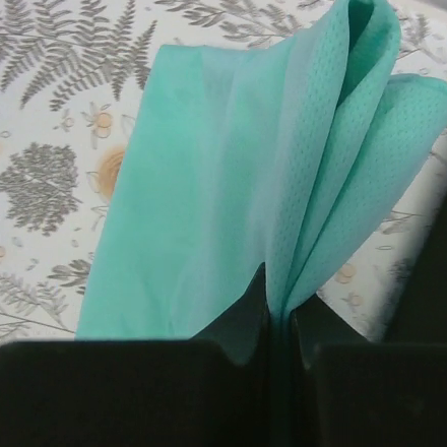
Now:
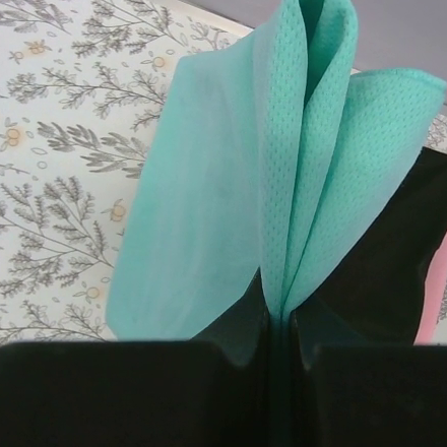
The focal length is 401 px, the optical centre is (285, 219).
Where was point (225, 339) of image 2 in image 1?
on the gripper
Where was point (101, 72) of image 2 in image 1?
hidden
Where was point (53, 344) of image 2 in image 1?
on the gripper
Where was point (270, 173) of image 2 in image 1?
moved
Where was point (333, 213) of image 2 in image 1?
moved
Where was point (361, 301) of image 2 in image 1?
out of view
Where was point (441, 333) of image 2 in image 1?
out of view
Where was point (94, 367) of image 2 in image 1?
on the gripper
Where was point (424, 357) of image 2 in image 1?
on the gripper
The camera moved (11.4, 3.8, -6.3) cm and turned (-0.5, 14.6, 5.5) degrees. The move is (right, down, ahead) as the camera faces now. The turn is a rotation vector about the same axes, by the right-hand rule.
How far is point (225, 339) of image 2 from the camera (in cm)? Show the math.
In image 1: it moves with the camera, so can't triangulate
Estimated depth ~ 7.8 cm
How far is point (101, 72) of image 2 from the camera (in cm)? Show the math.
In image 1: hidden, so can't triangulate
Estimated depth ~ 33.2 cm
